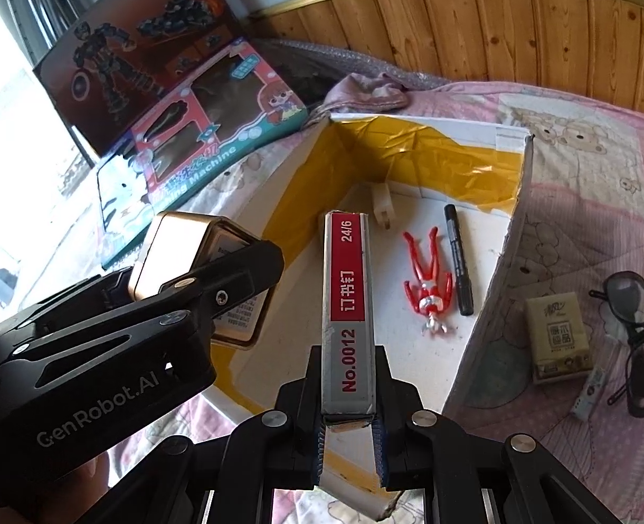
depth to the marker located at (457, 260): 30.3 centimeters.
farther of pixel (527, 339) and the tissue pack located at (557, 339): Pixel (527, 339).
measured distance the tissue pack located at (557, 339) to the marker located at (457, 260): 12.7 centimeters.
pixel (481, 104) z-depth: 45.4 centimeters.
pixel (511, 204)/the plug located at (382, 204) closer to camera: Pixel (511, 204).
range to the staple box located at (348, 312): 9.4 centimeters.
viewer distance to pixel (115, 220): 55.0 centimeters.
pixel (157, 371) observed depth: 6.4 centimeters.
